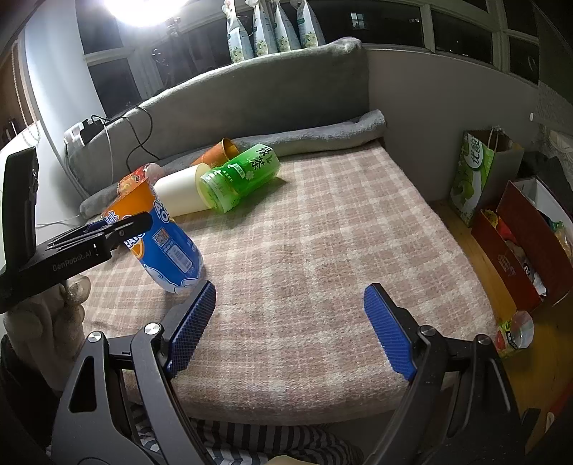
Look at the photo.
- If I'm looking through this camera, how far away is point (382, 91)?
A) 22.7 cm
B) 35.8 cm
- B)
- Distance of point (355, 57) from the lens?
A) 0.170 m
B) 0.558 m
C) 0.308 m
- C)
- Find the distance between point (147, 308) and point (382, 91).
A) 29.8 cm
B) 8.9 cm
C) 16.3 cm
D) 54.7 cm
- D)
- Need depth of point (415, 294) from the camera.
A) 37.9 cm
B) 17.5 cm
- B)
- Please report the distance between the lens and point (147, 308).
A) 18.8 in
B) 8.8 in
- B)
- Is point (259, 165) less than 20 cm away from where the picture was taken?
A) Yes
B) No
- B)
